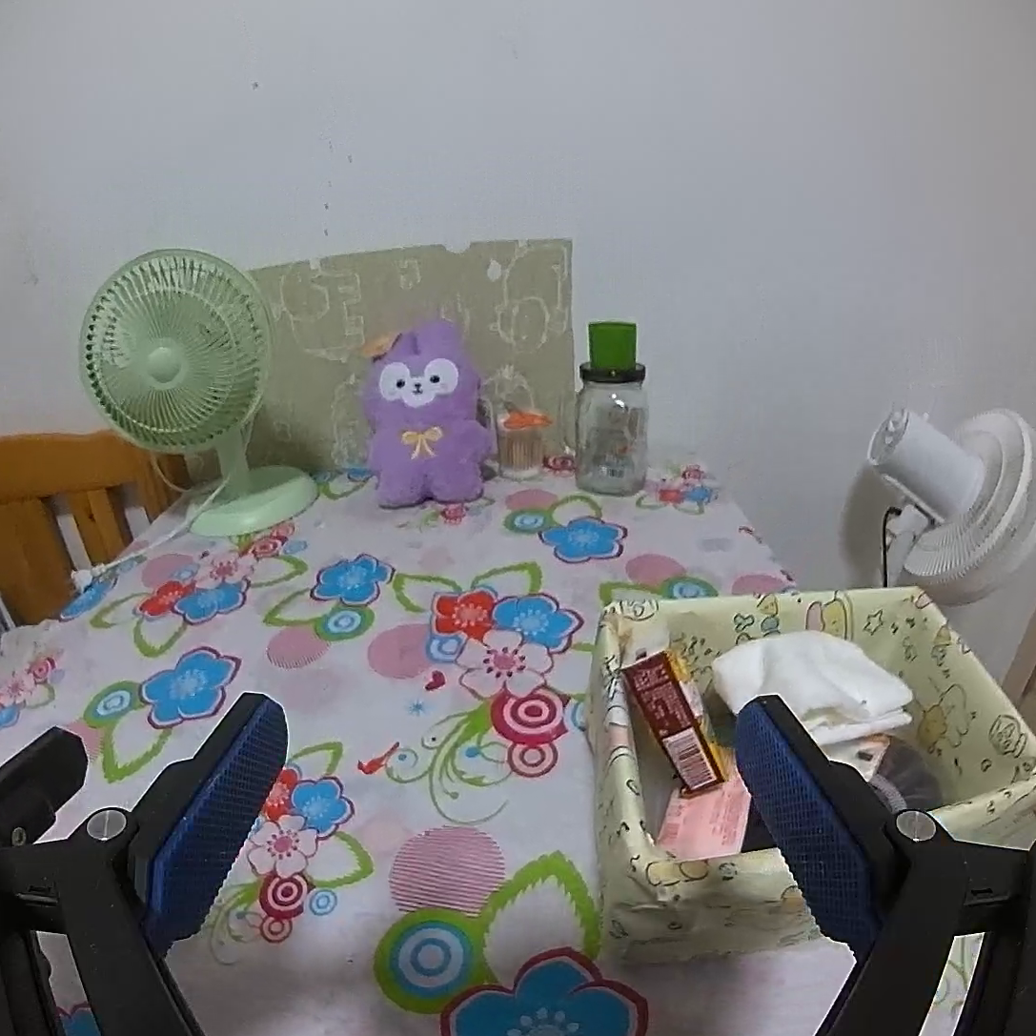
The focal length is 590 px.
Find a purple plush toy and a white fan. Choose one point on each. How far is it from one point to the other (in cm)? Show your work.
Purple plush toy: at (431, 447), depth ≈ 62.9 cm
White fan: at (977, 490), depth ≈ 58.6 cm
Gap in the image plane ≈ 69.7 cm
Depth gap = 62.9 - 58.6 = 4.3 cm
Total distance = √(gap in the image plane² + depth gap²) = √(69.7² + 4.3²) = 69.8 cm
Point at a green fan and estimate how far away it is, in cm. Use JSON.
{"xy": [177, 331], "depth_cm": 47.2}
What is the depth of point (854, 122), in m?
0.56
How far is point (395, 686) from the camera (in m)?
0.39
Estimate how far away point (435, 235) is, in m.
0.65
